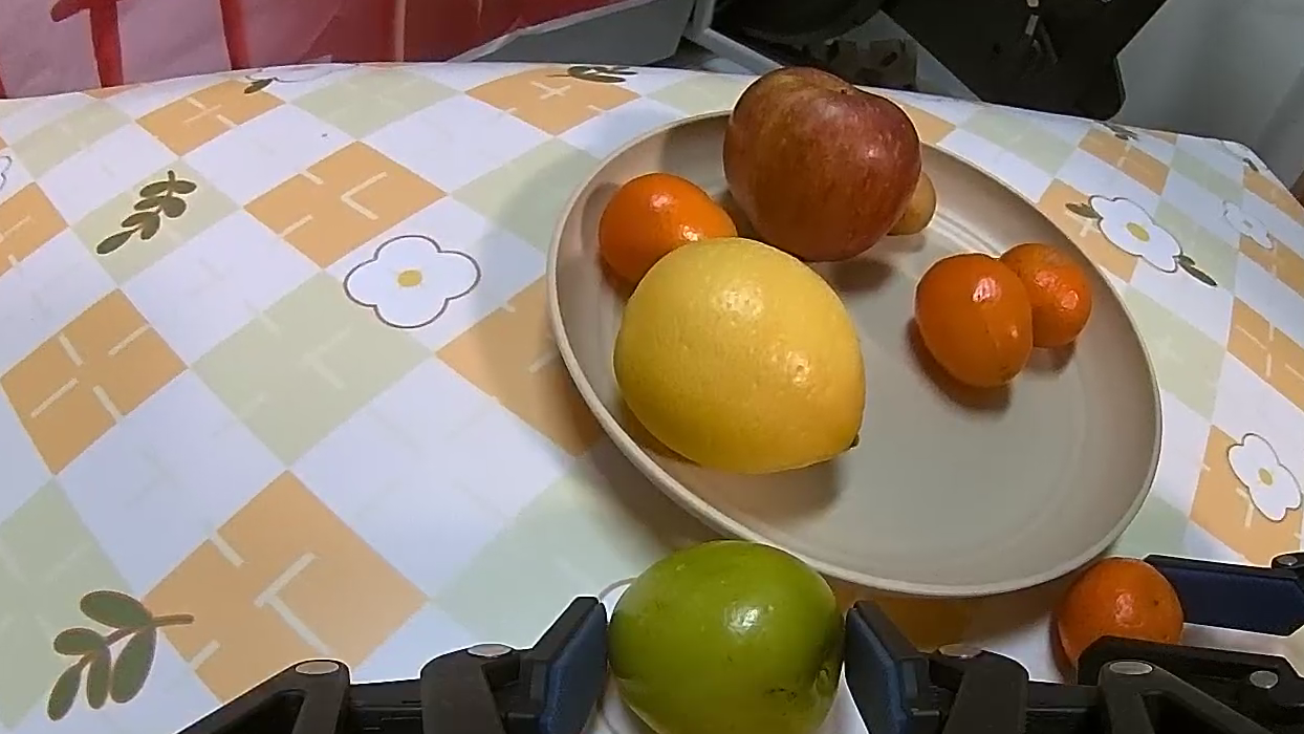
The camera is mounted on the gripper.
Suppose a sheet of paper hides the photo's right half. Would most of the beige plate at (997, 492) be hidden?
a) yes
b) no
a
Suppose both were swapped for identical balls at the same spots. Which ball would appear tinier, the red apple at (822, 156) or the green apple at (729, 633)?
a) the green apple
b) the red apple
b
